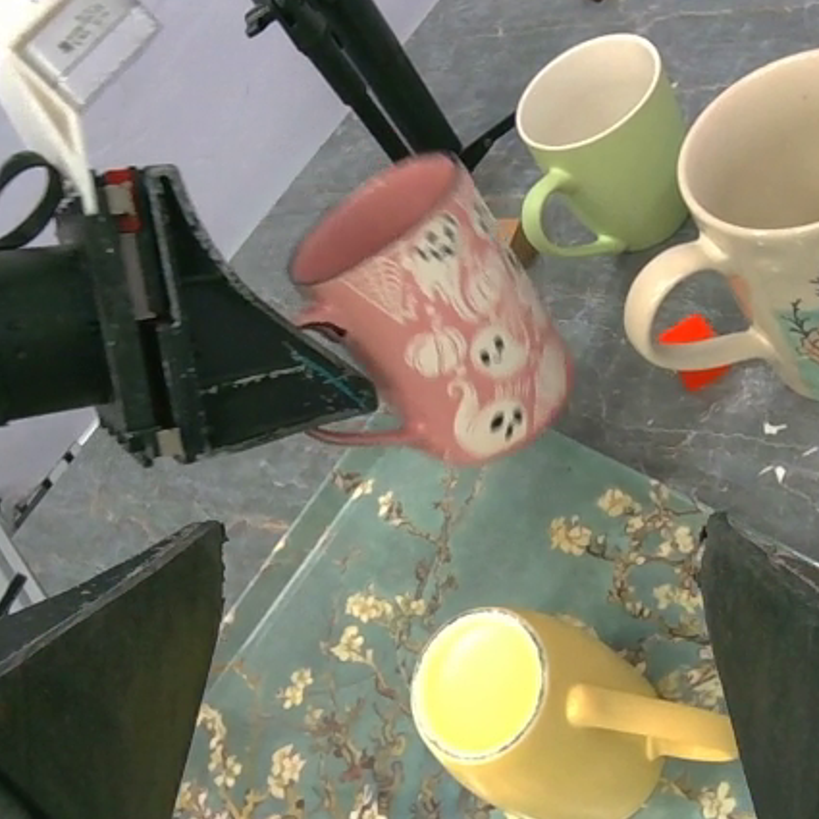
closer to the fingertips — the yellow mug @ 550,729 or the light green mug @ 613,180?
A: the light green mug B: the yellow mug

B: the yellow mug

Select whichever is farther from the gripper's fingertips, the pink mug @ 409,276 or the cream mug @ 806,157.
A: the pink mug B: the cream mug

B: the cream mug

